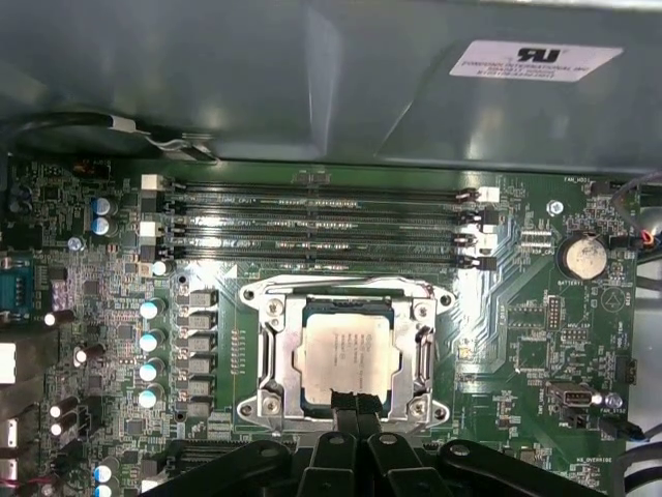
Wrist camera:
the cpu at pixel [348, 355] distance to camera: 192 millimeters
the point at [545, 389] distance to camera: 205 millimeters
the point at [219, 101] distance to camera: 129 millimeters
the point at [527, 240] distance to camera: 202 millimeters
the point at [657, 121] distance to camera: 125 millimeters
the point at [275, 51] distance to camera: 92 millimeters
d(the point at [636, 56], the cpu at pixel [348, 355]): 150 millimeters
